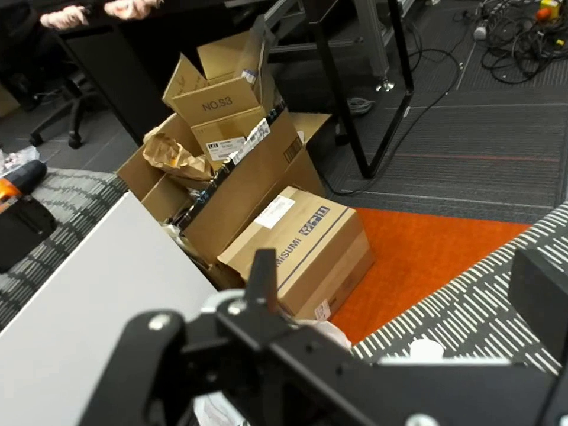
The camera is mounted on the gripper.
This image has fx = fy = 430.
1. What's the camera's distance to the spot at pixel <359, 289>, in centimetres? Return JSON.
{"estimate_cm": 110.0}
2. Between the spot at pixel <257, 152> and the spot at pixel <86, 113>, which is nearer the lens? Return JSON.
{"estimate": "spot at pixel <257, 152>"}
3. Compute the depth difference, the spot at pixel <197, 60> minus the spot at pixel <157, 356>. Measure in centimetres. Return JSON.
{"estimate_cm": 129.2}
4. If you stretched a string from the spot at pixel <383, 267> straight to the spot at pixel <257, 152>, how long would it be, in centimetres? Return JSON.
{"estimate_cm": 43.8}
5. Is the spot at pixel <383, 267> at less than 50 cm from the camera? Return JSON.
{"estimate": false}
